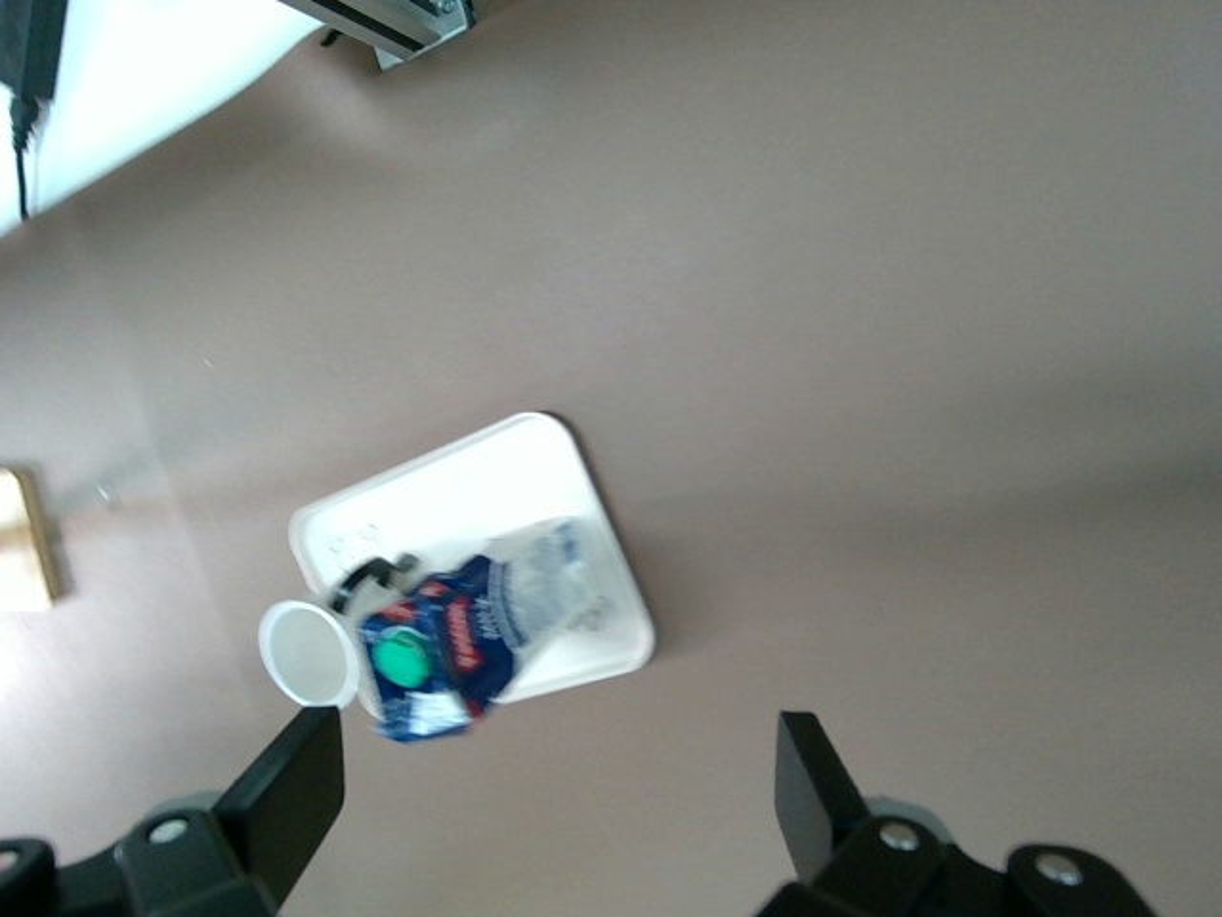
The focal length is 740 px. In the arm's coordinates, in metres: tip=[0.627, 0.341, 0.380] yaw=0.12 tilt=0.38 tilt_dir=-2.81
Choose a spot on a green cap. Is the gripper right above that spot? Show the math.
Green cap: at (401, 658)
Spot straight below the gripper: (796, 446)
Error right in the picture ≈ -0.188 m
Error up in the picture ≈ -0.098 m
Picture right, in the arm's axes = (cos(yaw), sin(yaw)) = (cos(0.12), sin(0.12)) = (0.993, 0.120)
Picture up, in the arm's axes = (-sin(yaw), cos(yaw)) = (-0.120, 0.993)
Move = error right × picture right + error up × picture up = -0.188 × (0.993, 0.120) + (-0.098) × (-0.120, 0.993) = (-0.175, -0.120) m
Target = tip + move = (0.627, 0.341) + (-0.175, -0.120) = (0.452, 0.221) m
Length of the move = √((-0.175)² + (-0.120)²) = 0.212 m
Lined up (within 0.02 m)? 0.212 ≥ 0.02, so no
